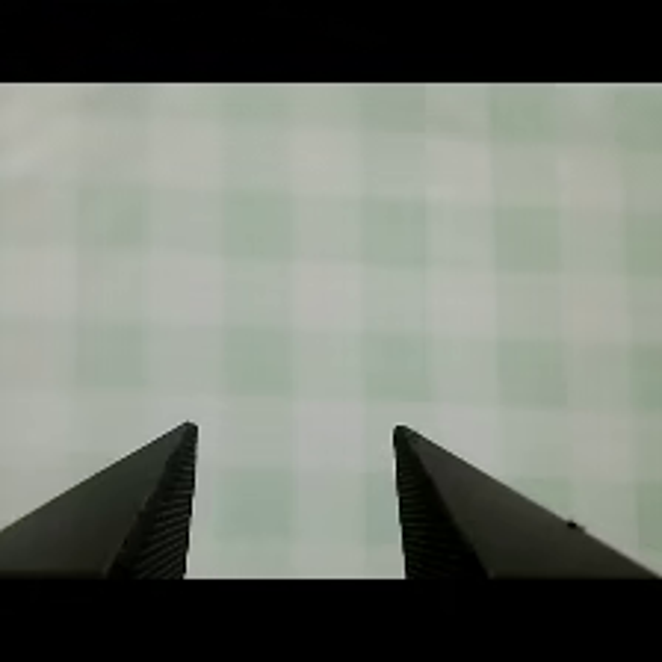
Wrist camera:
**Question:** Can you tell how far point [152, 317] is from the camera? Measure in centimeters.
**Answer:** 38.0

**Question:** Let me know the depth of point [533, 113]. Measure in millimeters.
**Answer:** 406

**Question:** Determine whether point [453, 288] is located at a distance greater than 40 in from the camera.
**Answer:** No.

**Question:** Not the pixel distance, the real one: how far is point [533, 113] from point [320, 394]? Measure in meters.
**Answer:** 0.202

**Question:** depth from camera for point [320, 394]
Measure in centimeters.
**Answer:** 38.8

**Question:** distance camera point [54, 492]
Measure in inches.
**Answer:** 14.5

